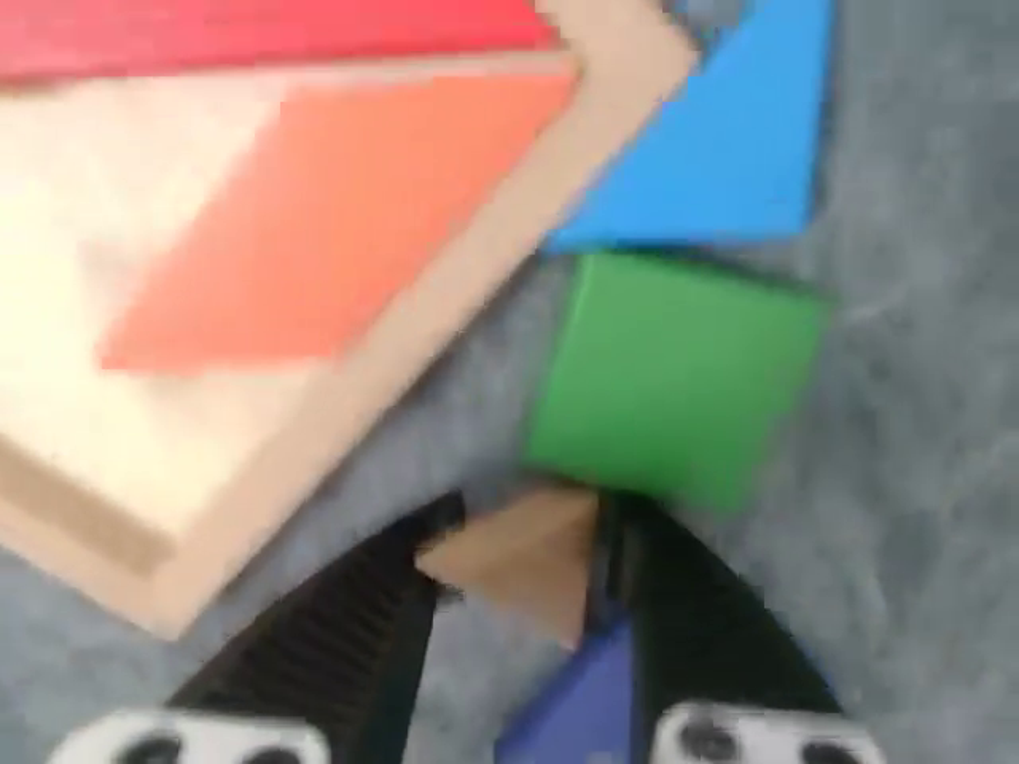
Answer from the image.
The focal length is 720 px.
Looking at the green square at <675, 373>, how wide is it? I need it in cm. Probably around 3.7 centimeters.
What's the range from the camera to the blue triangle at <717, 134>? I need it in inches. Estimated at 3.6 inches.
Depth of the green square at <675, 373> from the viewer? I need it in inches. Roughly 4.2 inches from the viewpoint.
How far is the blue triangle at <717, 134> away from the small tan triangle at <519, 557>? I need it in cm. Just about 6.7 centimeters.
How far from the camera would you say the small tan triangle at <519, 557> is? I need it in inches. Close to 4.4 inches.
